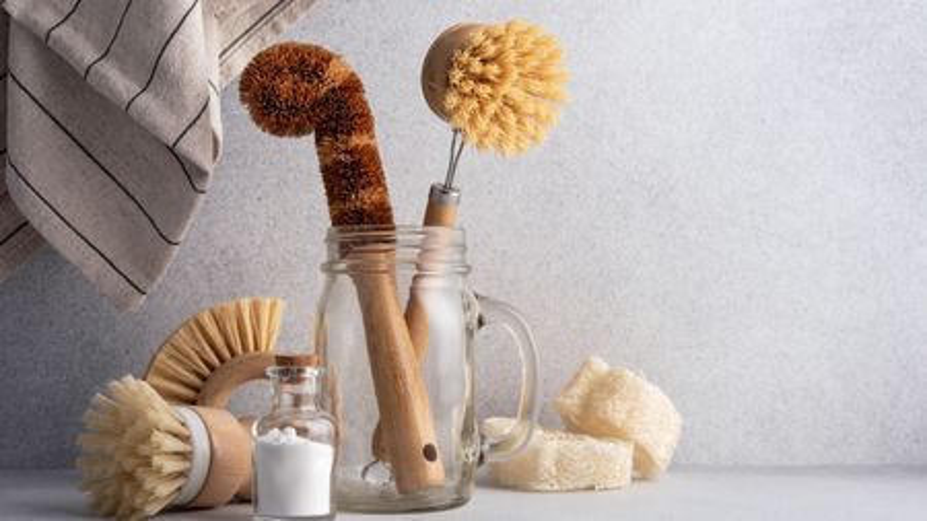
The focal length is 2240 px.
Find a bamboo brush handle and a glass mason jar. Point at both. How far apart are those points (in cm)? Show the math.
Bamboo brush handle: at (415, 305), depth ≈ 107.1 cm
Glass mason jar: at (410, 367), depth ≈ 104.8 cm
Gap in the image plane ≈ 2.9 cm
Depth gap = 107.1 − 104.8 = 2.3 cm
Distance = √(gap in the image plane² + depth gap²) = √(2.9² + 2.3²) = 3.7 cm
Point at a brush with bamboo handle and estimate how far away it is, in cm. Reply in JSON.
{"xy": [353, 200], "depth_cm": 106.4}
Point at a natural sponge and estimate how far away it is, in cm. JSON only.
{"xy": [561, 462], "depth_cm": 112.2}
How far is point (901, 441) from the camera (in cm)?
124.5
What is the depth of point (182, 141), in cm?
104.8
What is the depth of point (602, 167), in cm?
123.7
